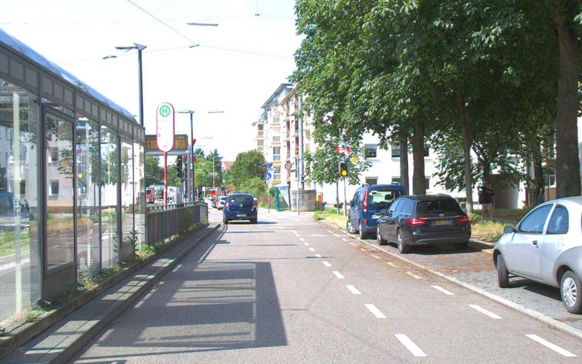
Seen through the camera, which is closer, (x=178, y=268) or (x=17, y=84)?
(x=17, y=84)

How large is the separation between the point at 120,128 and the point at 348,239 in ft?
41.6

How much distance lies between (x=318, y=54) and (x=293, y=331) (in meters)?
26.0

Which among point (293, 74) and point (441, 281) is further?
point (293, 74)

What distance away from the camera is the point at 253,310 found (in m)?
8.68

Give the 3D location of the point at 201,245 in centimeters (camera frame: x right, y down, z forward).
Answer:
(-265, 181, 1934)

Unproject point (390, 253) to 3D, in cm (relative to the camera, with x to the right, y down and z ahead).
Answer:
(270, 184, 1779)

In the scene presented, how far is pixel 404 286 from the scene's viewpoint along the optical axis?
11140 millimetres

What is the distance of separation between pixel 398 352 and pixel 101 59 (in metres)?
16.7

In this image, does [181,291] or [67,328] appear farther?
[181,291]

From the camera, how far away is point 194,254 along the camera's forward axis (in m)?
16.6

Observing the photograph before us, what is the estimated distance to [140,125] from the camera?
48.4 feet

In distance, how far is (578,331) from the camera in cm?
747

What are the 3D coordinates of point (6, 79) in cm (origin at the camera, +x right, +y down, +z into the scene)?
(-268, -92, 613)

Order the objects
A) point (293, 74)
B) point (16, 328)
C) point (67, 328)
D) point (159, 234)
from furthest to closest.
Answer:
1. point (293, 74)
2. point (159, 234)
3. point (67, 328)
4. point (16, 328)

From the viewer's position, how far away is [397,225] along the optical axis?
16.5 meters

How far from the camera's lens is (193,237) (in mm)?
21308

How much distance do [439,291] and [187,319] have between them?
445 cm

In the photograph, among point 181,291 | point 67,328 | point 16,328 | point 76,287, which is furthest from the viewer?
point 181,291

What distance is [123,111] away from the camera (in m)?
12.7

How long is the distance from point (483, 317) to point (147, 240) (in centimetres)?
793

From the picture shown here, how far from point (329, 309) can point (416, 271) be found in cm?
498

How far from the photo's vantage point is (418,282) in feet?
38.1
